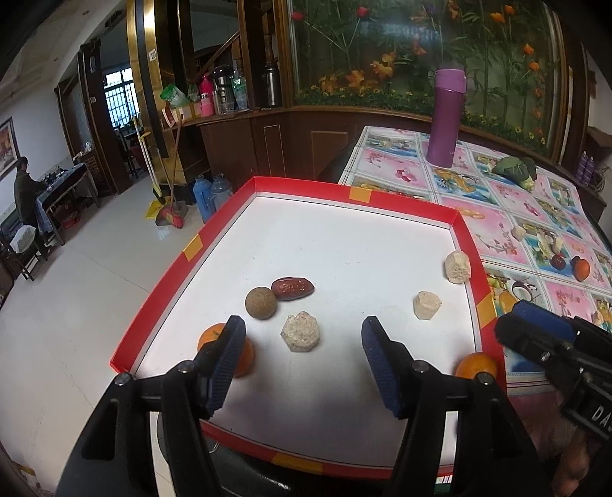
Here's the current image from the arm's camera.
<question>With y growing downward, would a filter keeping objects whose y is greater than the y of the red date keep the purple flask?</question>
<answer>no</answer>
<question>A cursor meant for the red date was placed on the purple flask by mistake. Which direction, as seen in this photo, corrects it: right or left?</question>
<answer>left</answer>
<question>Suppose a caption reads 'the red date appears on the right side of the purple flask'. Is the caption correct?</question>
<answer>no</answer>
<question>Using a heat-style depth colormap where near is light and far is dark, would the brown ball or the purple flask be the lighter patch? Answer the brown ball or the purple flask.</question>
<answer>the brown ball</answer>
